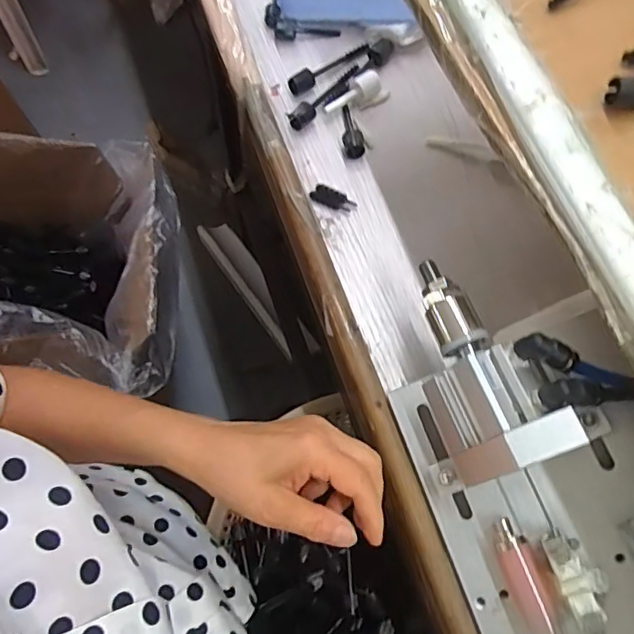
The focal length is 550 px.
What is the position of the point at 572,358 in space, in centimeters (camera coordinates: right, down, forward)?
(13.7, 2.2, 29.6)

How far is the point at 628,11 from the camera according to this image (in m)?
0.344

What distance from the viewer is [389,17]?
0.499 m

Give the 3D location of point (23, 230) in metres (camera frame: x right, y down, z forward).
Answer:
(-0.528, -0.155, 0.992)

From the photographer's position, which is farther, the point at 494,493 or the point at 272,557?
the point at 272,557

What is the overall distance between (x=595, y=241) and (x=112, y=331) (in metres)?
0.623

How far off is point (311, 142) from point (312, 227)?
92 mm

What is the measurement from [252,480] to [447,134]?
332 mm

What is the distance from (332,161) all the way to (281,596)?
388 millimetres

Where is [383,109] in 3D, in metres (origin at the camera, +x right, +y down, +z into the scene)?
(0.059, -0.185, 0.493)

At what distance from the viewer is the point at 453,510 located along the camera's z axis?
1.155 feet

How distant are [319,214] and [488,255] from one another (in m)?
0.141

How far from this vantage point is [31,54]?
140.0 centimetres

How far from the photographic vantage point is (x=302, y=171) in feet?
1.538

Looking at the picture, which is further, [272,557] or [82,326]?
[82,326]

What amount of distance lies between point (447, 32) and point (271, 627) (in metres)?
0.481

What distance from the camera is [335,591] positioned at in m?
0.480

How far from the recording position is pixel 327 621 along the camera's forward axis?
471mm

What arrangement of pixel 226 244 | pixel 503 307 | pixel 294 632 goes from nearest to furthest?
1. pixel 503 307
2. pixel 294 632
3. pixel 226 244

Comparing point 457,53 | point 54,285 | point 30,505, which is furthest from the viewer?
point 54,285

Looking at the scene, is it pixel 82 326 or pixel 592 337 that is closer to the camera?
pixel 592 337

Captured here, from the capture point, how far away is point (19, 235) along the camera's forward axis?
991mm

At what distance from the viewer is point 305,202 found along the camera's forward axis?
1.458 feet
